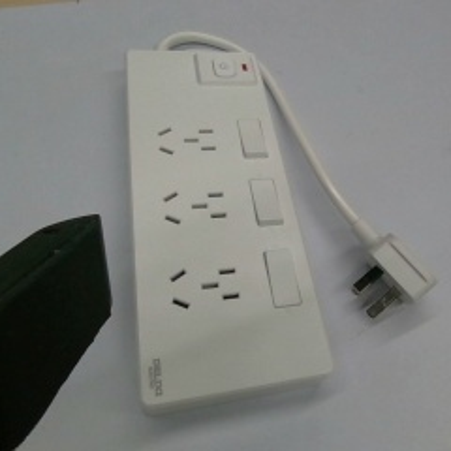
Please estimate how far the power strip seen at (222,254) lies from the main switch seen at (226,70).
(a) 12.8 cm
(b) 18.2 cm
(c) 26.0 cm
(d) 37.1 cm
(a) 12.8 cm
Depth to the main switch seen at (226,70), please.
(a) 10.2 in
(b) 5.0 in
(a) 10.2 in
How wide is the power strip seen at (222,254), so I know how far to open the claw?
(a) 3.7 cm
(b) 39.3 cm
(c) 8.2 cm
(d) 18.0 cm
(c) 8.2 cm
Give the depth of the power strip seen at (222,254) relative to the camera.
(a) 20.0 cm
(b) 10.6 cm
(a) 20.0 cm
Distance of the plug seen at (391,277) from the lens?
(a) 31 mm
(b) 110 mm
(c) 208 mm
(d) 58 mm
(c) 208 mm
